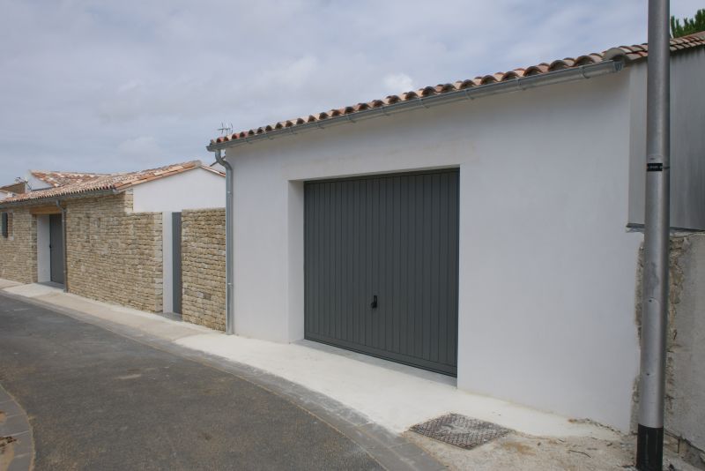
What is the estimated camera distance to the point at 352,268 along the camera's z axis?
7.49 metres

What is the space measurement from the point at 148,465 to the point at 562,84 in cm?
487

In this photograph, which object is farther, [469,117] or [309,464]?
[469,117]

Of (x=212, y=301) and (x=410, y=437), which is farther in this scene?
(x=212, y=301)

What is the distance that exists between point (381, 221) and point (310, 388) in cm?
235

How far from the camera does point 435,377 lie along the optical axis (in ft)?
20.9

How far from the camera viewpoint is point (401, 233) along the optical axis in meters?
6.85

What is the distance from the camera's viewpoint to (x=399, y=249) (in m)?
6.87

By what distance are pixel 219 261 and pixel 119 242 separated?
4721mm

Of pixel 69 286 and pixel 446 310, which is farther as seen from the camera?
pixel 69 286

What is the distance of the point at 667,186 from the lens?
3652 mm

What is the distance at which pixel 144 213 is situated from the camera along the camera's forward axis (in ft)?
40.4

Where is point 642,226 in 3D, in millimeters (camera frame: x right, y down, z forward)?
(2497, -80, 4578)

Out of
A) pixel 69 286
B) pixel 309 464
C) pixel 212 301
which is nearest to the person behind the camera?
pixel 309 464

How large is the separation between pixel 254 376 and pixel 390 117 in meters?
3.64

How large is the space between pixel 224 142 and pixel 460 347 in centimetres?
525

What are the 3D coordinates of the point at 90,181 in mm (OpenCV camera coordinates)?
(-9402, -1944, 19094)

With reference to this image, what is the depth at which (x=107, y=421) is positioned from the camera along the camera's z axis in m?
5.04

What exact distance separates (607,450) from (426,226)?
125 inches

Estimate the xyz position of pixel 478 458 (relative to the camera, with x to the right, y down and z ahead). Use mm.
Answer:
(991, 1744, 4172)

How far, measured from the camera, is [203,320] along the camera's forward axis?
33.0 feet

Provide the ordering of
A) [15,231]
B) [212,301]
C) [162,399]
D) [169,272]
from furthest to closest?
[15,231], [169,272], [212,301], [162,399]

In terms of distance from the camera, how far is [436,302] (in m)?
6.48
